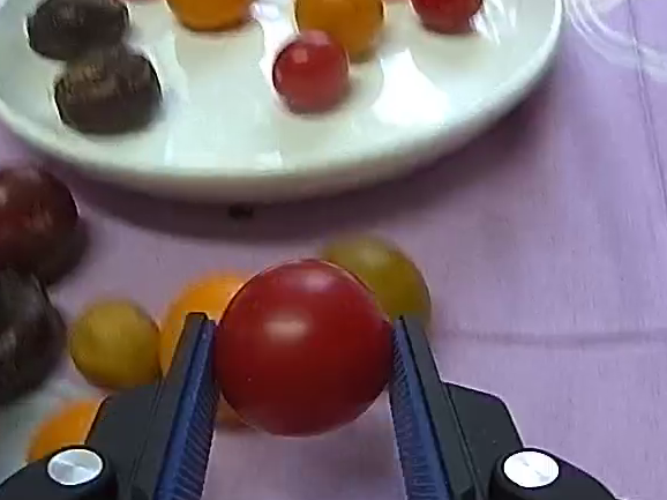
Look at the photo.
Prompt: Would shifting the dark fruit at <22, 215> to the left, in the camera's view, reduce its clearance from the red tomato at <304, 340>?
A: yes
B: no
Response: B

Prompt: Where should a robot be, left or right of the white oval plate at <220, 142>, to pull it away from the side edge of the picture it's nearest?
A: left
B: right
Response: B

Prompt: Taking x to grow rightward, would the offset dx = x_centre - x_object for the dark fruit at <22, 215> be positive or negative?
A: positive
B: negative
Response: A

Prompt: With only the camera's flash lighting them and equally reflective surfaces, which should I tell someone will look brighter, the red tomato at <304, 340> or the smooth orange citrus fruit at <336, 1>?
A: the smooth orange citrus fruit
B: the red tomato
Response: B

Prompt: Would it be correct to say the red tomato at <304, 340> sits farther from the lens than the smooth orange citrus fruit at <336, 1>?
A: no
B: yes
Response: A

